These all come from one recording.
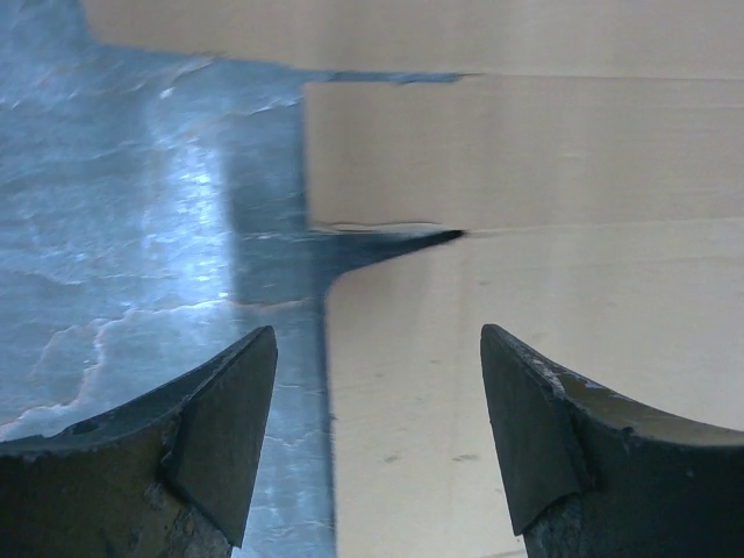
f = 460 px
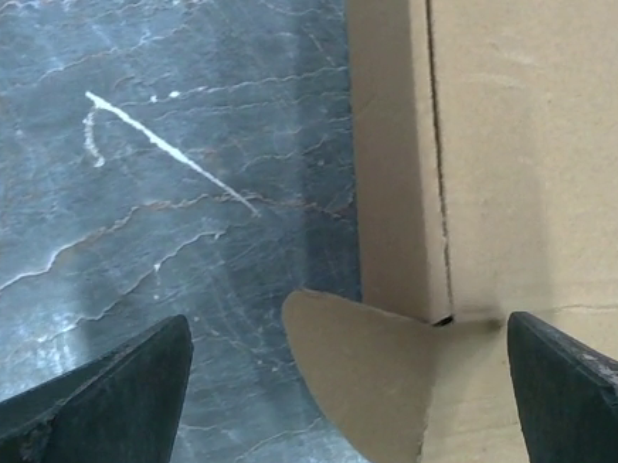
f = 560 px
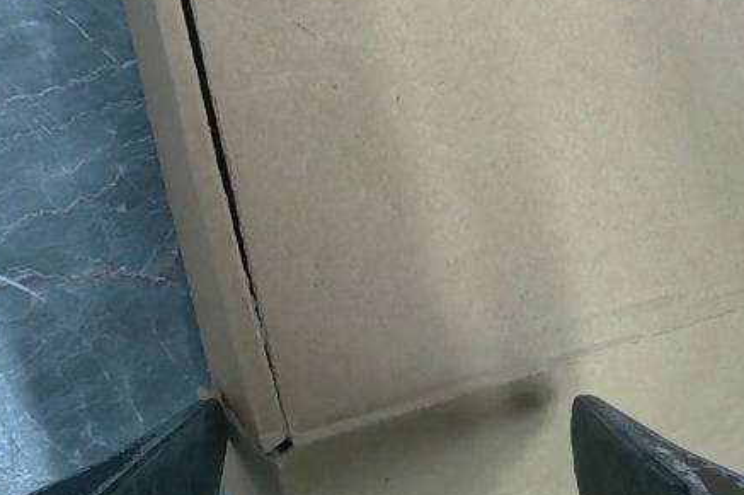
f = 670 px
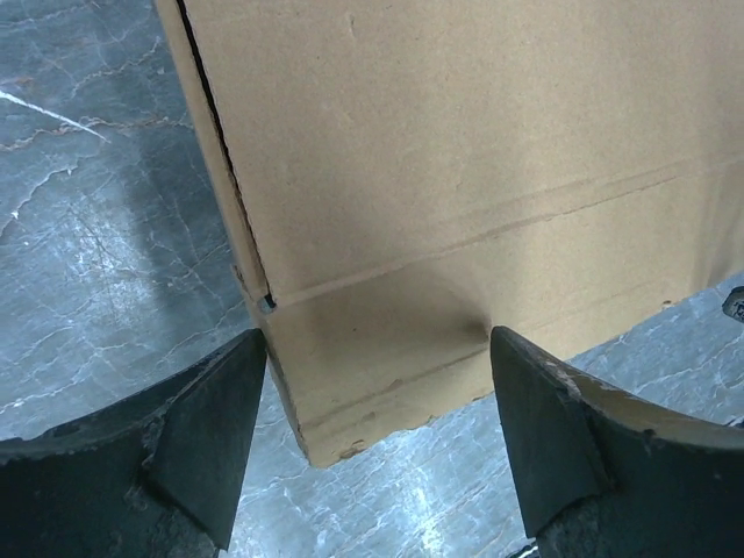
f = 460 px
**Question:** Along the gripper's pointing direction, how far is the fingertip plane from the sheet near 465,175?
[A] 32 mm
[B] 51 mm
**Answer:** [A] 32 mm

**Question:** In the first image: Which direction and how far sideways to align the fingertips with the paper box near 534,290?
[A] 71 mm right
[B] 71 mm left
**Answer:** [A] 71 mm right

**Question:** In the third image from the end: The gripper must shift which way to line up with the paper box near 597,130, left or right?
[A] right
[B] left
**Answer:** [A] right

